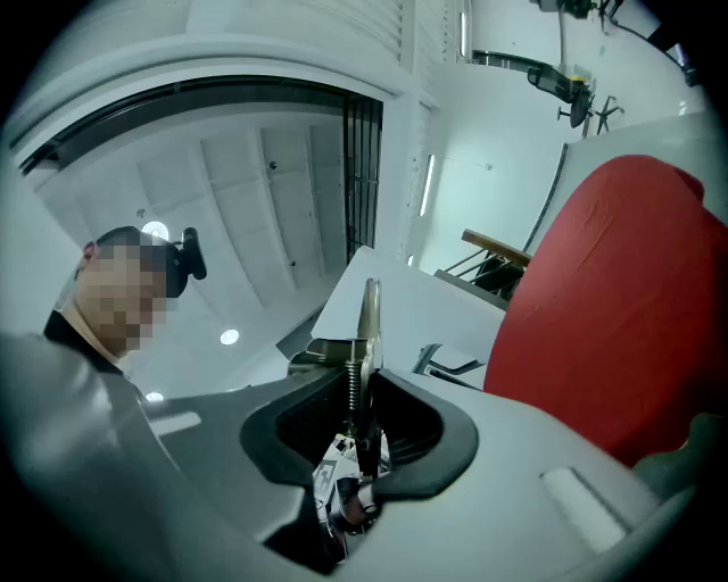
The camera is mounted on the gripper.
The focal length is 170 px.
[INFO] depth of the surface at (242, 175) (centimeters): 299.5
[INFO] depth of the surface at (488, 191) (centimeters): 289.8
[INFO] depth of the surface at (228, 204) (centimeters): 304.6
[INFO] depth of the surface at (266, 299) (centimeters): 488.6
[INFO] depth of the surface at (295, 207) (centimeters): 437.7
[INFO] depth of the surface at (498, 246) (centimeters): 218.5
